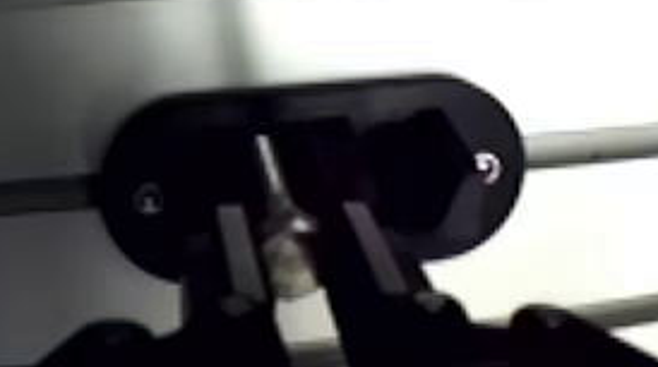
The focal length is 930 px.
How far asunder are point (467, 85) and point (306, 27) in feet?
0.136

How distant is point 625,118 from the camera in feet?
0.792

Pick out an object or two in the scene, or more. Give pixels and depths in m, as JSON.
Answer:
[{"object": "black oval holder", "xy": [452, 164], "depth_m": 0.221}]

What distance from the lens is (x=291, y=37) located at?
8.56 inches

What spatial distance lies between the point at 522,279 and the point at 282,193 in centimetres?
8.7

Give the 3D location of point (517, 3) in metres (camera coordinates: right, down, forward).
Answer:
(0.049, -0.044, 0.227)

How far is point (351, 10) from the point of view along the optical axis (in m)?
0.219

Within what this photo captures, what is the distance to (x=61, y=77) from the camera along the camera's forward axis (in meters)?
0.209

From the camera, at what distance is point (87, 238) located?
0.220 metres

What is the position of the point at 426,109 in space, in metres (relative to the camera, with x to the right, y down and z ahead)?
(0.023, -0.017, 0.220)

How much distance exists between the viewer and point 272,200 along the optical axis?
192 mm

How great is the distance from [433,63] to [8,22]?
0.103 m

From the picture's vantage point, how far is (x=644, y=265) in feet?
0.836

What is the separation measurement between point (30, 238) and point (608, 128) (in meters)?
0.156

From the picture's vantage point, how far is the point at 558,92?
23.5cm
